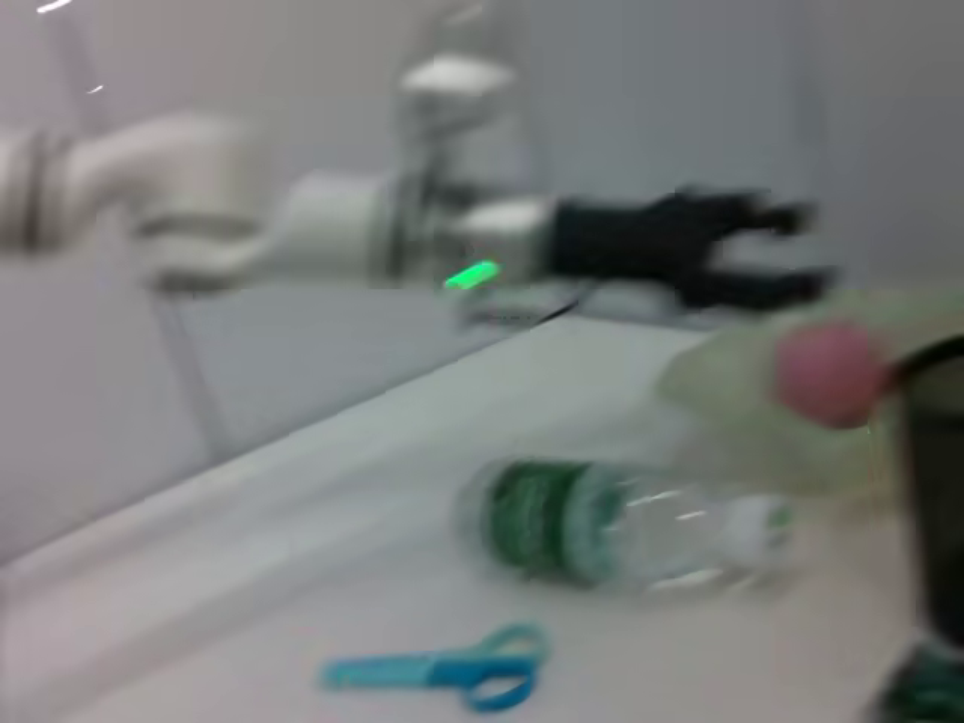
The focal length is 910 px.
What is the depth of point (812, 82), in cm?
62.9
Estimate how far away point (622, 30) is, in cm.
78.4
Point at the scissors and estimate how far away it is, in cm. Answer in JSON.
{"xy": [514, 651], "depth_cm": 44.2}
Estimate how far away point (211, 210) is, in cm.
48.9
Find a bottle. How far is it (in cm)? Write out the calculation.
Location: (577, 523)
Edges: (618, 588), (630, 466)
Apparent size = √((630 - 618)² + (588 - 466)²) = 123 px
Real size ≈ 6.3 cm
Distance = focal length · real size / apparent size = 910 · 6.3 / 123 = 46.6 cm
